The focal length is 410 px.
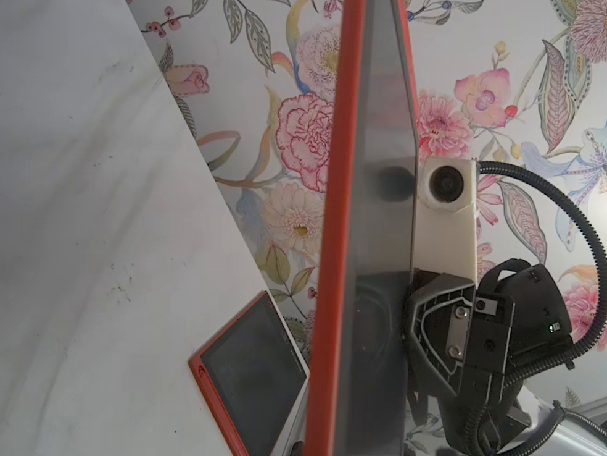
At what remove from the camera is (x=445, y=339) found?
0.712 ft

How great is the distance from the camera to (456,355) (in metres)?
0.21

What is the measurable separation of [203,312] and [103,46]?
0.30 meters

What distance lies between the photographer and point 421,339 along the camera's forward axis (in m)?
0.20

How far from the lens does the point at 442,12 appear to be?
2.000ft

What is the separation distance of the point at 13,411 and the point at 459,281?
0.28 metres

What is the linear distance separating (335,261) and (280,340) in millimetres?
567

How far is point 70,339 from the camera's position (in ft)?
1.11

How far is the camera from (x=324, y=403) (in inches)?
2.89

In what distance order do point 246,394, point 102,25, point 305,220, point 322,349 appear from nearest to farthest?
point 322,349 < point 246,394 < point 102,25 < point 305,220

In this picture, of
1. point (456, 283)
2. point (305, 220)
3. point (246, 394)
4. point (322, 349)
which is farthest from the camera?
point (305, 220)

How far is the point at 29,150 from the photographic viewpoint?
376 mm

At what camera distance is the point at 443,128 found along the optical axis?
64.1 cm

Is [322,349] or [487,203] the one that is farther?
[487,203]

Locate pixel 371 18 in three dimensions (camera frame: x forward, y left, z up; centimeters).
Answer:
(9.4, -1.6, 4.4)

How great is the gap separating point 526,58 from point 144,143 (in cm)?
54.7

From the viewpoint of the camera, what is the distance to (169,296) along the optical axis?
1.491 ft

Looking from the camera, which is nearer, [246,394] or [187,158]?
[246,394]

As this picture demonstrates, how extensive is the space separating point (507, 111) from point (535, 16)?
13.2 cm

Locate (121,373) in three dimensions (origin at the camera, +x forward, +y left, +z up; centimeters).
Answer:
(36.5, 14.2, -11.1)

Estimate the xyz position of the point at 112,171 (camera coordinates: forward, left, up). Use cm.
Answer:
(45.7, 18.3, 5.1)

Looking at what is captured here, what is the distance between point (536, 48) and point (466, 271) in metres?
0.52

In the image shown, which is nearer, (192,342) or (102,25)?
(192,342)
